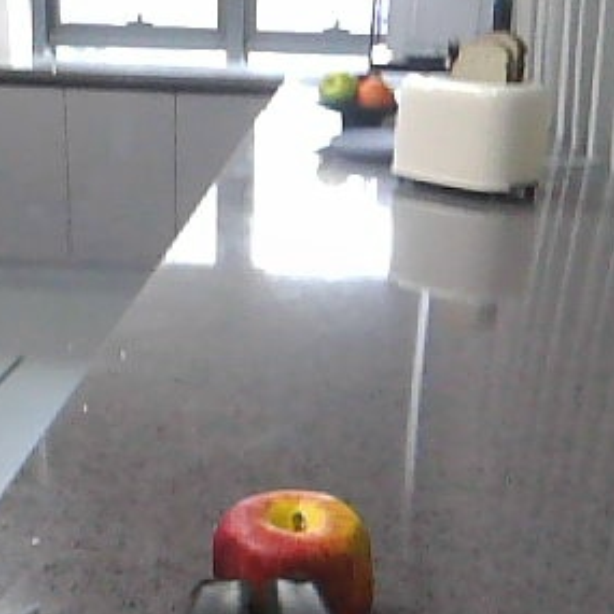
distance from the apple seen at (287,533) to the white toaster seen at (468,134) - 49.3 inches
